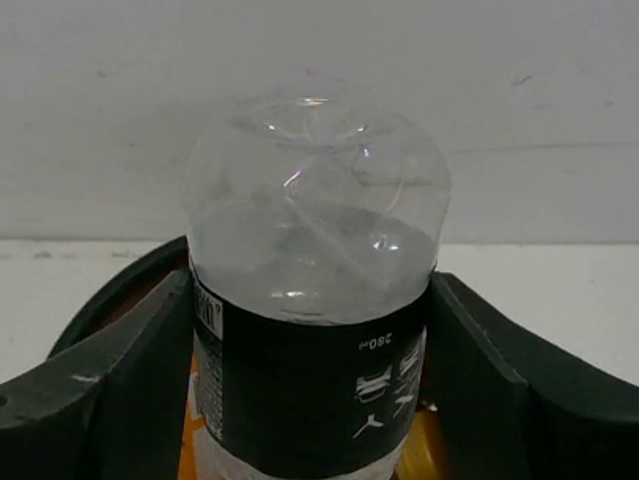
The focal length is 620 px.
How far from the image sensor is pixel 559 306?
1.738 feet

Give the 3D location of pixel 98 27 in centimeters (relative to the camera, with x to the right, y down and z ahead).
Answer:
(-13.5, -12.9, 36.6)

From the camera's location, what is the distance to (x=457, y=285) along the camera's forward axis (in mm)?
134

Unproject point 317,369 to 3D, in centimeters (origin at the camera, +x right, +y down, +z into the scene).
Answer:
(-0.1, 2.6, 13.0)

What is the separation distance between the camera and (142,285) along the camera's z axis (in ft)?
0.981

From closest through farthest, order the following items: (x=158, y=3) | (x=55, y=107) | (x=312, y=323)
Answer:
(x=312, y=323)
(x=158, y=3)
(x=55, y=107)

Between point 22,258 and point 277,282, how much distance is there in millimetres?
530

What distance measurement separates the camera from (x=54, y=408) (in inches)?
2.86

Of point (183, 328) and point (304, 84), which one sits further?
point (304, 84)

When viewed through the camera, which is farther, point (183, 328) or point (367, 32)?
point (367, 32)

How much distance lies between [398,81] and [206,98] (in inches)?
5.11

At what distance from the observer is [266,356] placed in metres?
0.130

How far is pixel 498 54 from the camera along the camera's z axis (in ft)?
1.222

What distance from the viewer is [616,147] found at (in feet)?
1.451

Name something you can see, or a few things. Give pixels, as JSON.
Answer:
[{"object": "clear labelled bottle", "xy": [315, 265]}]

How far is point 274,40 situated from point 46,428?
0.335 meters

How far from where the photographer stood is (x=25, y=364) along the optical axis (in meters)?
0.532

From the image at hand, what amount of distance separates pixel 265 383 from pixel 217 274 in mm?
25
